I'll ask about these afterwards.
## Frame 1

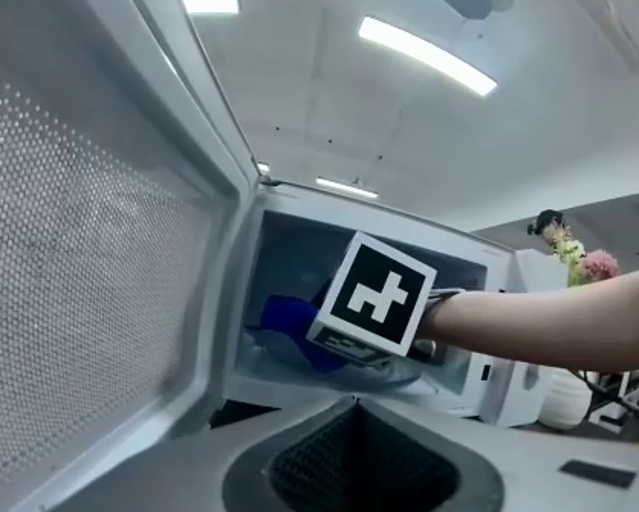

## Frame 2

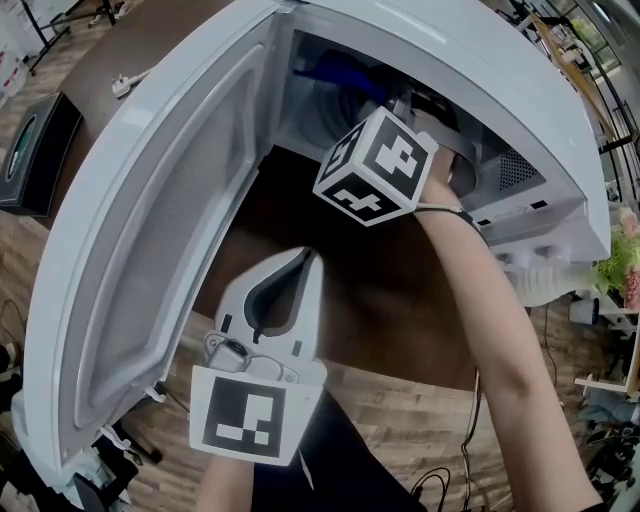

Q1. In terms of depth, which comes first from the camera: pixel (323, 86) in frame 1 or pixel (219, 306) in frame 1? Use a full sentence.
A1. Between pixel (323, 86) in frame 1 and pixel (219, 306) in frame 1, the one closer to the camera is pixel (219, 306) in frame 1.

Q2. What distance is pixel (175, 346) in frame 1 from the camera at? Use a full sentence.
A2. The distance from the camera to pixel (175, 346) in frame 1 is 14.6 cm.

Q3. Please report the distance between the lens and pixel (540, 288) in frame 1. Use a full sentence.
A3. The distance from the camera to pixel (540, 288) in frame 1 is 22.0 cm.

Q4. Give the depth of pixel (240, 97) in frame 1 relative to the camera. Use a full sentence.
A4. The distance between the lens and pixel (240, 97) in frame 1 is 374.0 cm.

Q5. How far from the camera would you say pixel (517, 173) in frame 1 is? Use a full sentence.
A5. The distance between the lens and pixel (517, 173) in frame 1 is 241.3 cm.

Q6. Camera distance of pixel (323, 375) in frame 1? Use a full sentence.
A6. From the look of it, pixel (323, 375) in frame 1 is 26.1 cm from the camera.

